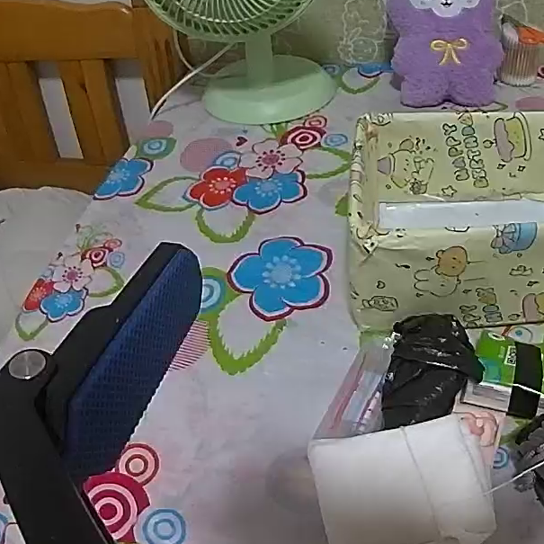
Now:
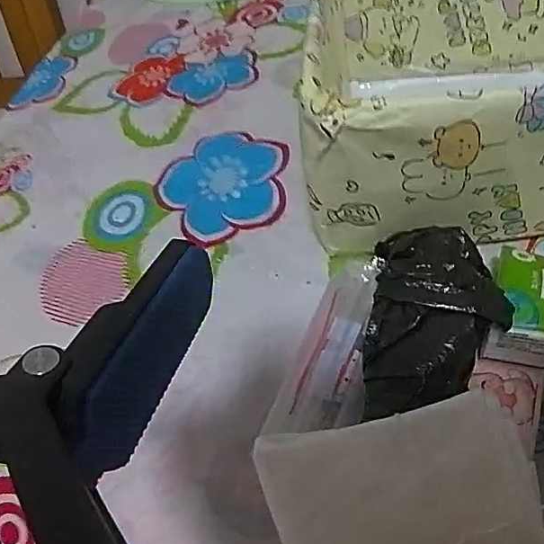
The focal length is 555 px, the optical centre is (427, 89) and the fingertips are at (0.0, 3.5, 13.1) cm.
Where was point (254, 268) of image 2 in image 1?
[305, 337]
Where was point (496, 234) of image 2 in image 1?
[480, 321]
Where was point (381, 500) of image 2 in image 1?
[386, 482]
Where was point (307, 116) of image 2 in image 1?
[353, 238]
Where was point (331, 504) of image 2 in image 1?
[354, 484]
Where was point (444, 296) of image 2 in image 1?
[437, 357]
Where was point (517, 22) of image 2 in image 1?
[509, 163]
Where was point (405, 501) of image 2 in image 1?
[401, 483]
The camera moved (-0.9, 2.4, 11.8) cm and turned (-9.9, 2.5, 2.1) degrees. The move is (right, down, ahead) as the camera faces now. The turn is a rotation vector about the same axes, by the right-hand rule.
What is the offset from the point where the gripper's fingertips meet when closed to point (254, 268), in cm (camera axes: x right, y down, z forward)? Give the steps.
Same point in image 1: (305, 337)
Lens distortion: significant, but it mostly cancels in the depth
Corrected for the turn = (305, 337) rotated by (9.9, -2.5, -2.1) degrees = (294, 235)
Shift in x = 294 - 254 = 40 px
Pixels from centre = 294 - 427 = -133 px
Depth = (focal length · move right - pixels from centre · move ahead) / shift = (555 · (-0.9) - (-133) · 11.8) / 40 = (-499.5 - (-1569.4)) / 40 = 1069.9 / 40 = 26.7 cm
Right of the camera ≈ -9.0 cm
Down from the camera ≈ 9.3 cm
Offset = (right, down, depth) - fingertips = (-9.0, 9.3, 26.7) - (0.0, 3.5, 13.1) = (-9.0, 5.8, 13.6) cm
Would the fingertips close on that exact spot? no
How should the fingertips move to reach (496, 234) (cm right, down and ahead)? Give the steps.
Same point in image 1: (480, 321)
Lens distortion: too large to triangulate
Estimated depth ≈ 27.1 cm
Right of the camera ≈ 3.5 cm
Down from the camera ≈ 7.3 cm
Offset = (right, down, depth) - fingertips = (3.5, 7.3, 27.1) - (0.0, 3.5, 13.1) = (3.5, 3.8, 14.0) cm
Would the fingertips close on that exact spot? no
